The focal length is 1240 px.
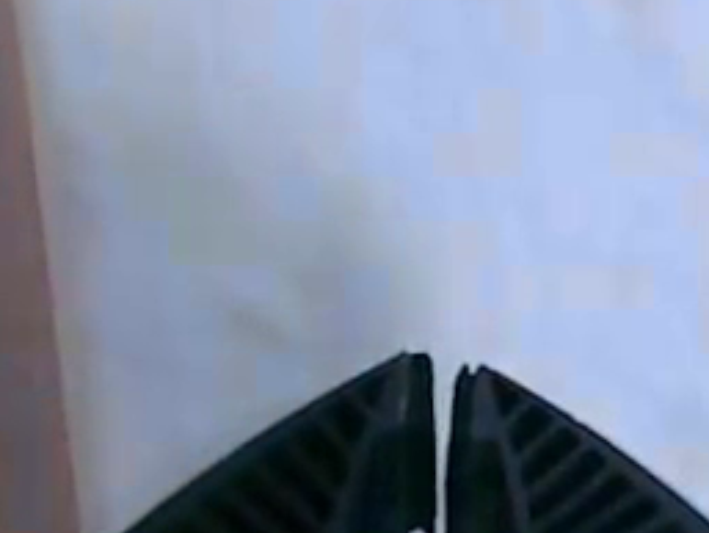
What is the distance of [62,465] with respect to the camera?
5.22 inches

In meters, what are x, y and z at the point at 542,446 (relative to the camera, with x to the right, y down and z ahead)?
(0.017, 0.017, 0.114)

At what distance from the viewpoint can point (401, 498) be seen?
117 millimetres

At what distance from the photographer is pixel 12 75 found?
0.409ft

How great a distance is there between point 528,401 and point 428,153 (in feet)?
0.093

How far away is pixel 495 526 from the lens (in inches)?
4.52

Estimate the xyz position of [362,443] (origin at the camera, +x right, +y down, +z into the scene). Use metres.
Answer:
(0.001, 0.016, 0.116)

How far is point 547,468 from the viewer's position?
0.368 feet

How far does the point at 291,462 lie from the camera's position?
0.113 metres

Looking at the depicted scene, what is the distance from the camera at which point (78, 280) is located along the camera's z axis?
0.133m

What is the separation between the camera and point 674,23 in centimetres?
12.6

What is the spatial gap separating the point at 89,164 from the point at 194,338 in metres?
0.021

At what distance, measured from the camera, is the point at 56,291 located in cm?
13.3

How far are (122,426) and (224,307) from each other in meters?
0.017

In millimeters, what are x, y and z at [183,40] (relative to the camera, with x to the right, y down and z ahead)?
(-17, -23, 128)

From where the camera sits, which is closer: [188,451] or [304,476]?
[304,476]

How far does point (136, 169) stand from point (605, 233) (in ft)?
0.162

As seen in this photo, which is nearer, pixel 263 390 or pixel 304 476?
pixel 304 476

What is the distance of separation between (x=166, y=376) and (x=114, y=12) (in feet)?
0.125

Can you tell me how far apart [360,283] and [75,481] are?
3.7cm
